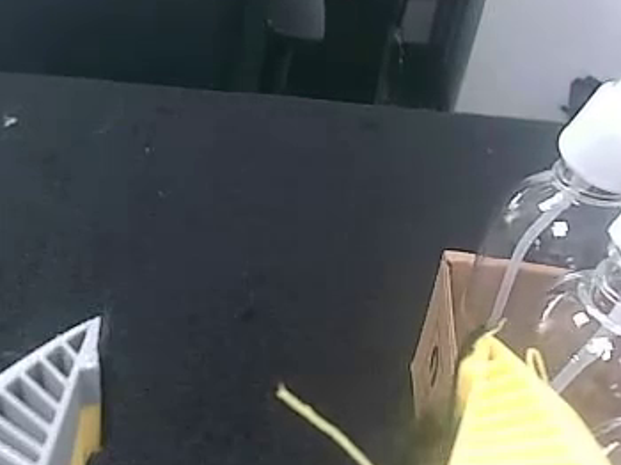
further back: pixel (510, 242) or pixel (263, 414):
Pixel (263, 414).
pixel (206, 318) depth from viewpoint:
33.0 centimetres.
sensor-to-pixel (369, 261) distance:
37.5 centimetres.
estimated depth of pixel (279, 313):
33.9 centimetres.
measured depth of pixel (414, 291):
36.5 centimetres.
pixel (199, 299) depth from viewpoint:
33.7 centimetres.
